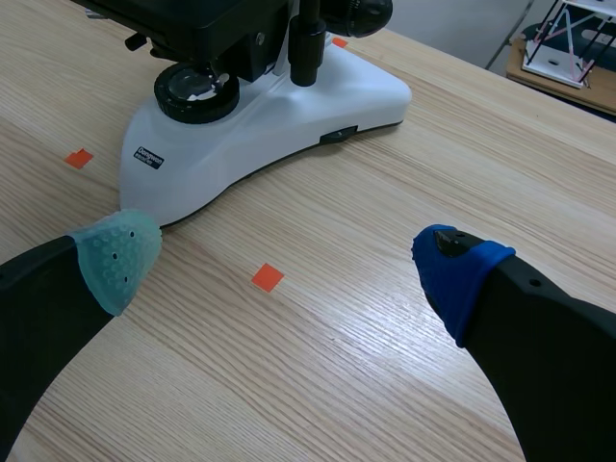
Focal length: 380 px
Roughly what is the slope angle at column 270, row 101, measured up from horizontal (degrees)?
36°

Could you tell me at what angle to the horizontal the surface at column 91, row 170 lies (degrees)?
0°

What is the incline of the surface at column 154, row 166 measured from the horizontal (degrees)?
19°

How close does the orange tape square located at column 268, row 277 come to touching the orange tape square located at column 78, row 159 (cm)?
20 cm

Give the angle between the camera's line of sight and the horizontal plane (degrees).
58°

